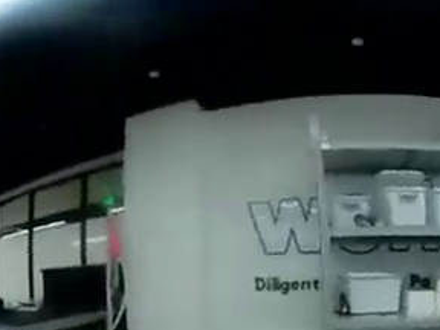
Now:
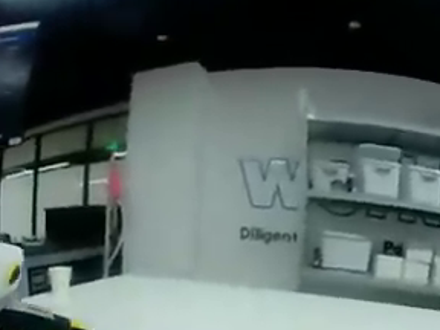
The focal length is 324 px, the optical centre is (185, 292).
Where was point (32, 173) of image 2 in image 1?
[27, 233]
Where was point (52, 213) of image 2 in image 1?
[50, 274]
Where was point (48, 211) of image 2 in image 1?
[45, 272]
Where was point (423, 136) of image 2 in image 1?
out of view
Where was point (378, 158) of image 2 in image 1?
[401, 184]
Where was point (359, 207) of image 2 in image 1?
[382, 241]
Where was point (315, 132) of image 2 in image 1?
[329, 163]
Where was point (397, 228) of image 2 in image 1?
[422, 258]
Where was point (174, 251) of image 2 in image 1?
[185, 310]
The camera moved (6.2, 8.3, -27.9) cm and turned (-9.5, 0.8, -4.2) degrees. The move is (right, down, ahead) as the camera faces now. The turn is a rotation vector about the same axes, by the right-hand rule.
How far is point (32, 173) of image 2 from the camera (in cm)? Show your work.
Same point in image 1: (27, 233)
Lens distortion: too large to triangulate
Depth ≈ 411.7 cm
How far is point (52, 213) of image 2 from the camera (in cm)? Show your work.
Same point in image 1: (50, 274)
Lens distortion: too large to triangulate
Depth ≈ 351.5 cm
